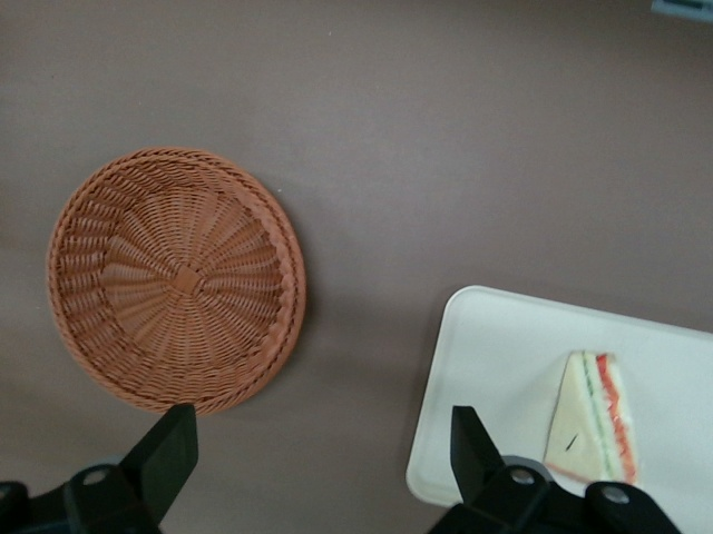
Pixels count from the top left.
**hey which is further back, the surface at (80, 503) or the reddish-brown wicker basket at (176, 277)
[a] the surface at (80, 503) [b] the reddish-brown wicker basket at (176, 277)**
b

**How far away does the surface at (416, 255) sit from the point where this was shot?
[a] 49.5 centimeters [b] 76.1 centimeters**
a

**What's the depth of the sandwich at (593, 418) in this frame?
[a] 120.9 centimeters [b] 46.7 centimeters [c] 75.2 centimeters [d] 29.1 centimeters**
b

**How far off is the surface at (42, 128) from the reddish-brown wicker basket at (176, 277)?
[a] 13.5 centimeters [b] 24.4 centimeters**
b

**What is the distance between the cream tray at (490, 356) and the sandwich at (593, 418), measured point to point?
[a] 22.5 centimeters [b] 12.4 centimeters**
b

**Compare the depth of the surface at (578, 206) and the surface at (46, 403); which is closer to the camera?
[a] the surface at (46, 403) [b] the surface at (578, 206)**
b

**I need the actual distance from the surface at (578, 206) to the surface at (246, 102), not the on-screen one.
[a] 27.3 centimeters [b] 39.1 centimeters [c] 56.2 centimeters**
b

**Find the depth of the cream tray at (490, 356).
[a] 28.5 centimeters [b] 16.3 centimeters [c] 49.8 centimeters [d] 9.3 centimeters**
c

